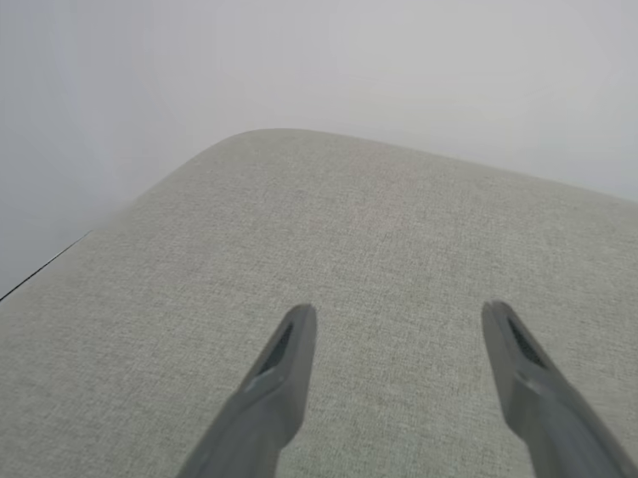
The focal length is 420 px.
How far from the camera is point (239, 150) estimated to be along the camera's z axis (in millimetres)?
436

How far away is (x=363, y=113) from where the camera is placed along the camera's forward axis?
585 millimetres

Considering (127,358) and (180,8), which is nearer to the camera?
(127,358)

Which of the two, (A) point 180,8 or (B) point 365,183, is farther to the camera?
(A) point 180,8

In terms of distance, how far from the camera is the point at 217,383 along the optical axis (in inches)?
8.37

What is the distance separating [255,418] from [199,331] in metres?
0.173

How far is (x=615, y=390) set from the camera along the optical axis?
18.8 cm

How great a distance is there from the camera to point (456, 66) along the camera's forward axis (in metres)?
0.508

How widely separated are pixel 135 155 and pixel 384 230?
0.573 m

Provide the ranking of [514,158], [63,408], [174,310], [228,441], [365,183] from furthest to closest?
[514,158]
[365,183]
[174,310]
[63,408]
[228,441]

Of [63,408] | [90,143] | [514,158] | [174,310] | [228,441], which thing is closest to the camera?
[228,441]

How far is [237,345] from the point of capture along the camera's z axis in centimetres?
22.9

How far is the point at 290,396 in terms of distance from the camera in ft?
0.274

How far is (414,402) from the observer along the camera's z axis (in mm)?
194

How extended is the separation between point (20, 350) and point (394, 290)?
20.0 cm

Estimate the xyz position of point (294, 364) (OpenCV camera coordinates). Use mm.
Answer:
(-5, 26, 87)

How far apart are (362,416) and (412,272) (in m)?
0.105

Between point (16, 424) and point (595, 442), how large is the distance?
236 millimetres

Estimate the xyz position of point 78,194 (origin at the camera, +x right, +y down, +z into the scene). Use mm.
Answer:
(-418, -79, 819)

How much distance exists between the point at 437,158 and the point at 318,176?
131 millimetres

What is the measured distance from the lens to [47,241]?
89.0cm

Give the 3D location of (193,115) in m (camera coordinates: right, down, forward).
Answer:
(-0.188, -0.189, 0.685)

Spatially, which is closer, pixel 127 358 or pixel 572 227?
pixel 127 358
